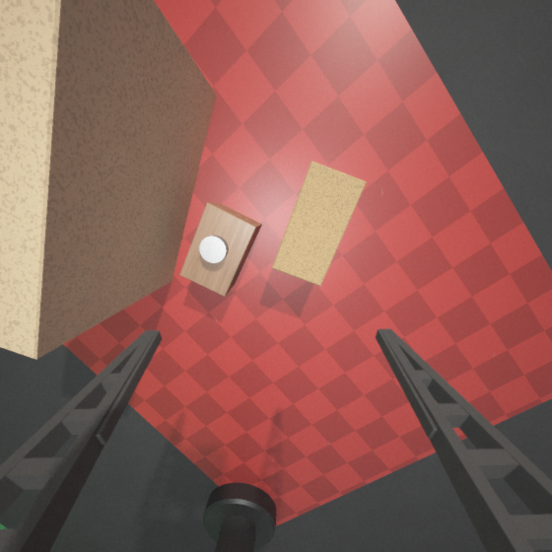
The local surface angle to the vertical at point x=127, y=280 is 0 deg.
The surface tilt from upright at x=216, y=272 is 90 deg.
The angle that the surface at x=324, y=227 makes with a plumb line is 90 deg.
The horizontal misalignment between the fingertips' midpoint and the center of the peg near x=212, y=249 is 5 centimetres.
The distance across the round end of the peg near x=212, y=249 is 2 centimetres.
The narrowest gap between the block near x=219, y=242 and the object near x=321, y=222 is 2 centimetres.
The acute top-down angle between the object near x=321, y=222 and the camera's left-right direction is 70 deg.
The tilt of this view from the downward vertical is 16 deg.
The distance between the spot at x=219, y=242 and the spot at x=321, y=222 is 7 centimetres.
